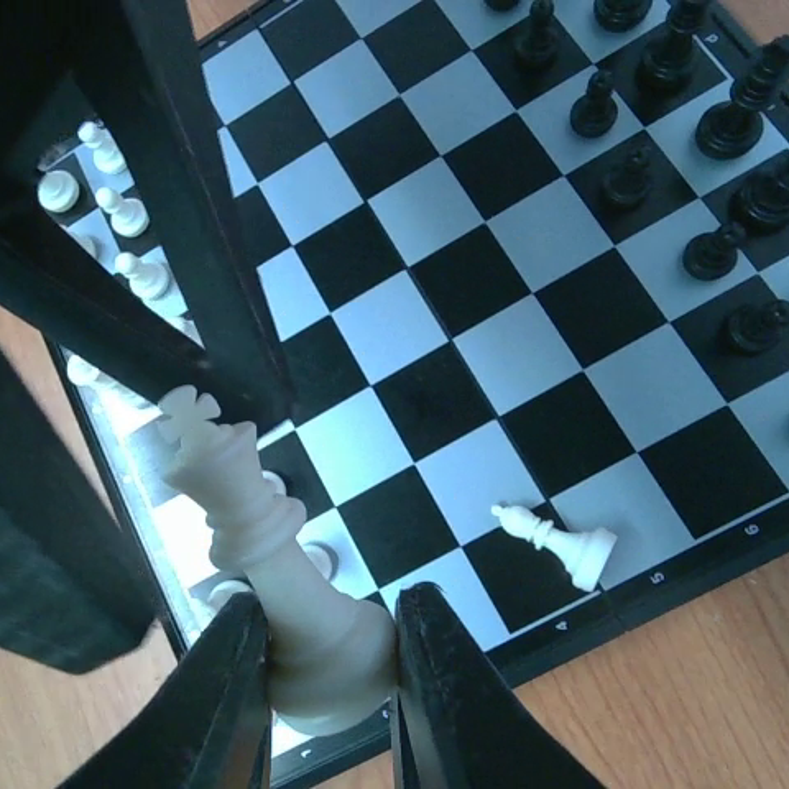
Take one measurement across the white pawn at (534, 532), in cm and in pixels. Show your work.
Real span: about 3.7 cm
Edges: (491, 513), (604, 564)
Span in the image = sqrt((604 - 491)^2 + (564 - 513)^2) = 124 px
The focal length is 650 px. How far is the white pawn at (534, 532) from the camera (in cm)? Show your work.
Depth = focal length * real span / span in the image = 650 * 3.7 / 124 = 19.4 cm
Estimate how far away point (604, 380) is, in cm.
21.3
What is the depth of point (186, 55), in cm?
9.1
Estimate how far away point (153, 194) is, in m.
0.092
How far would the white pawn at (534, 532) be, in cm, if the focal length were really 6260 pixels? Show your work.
Depth = focal length * real span / span in the image = 6260 * 3.7 / 124 = 186.8 cm
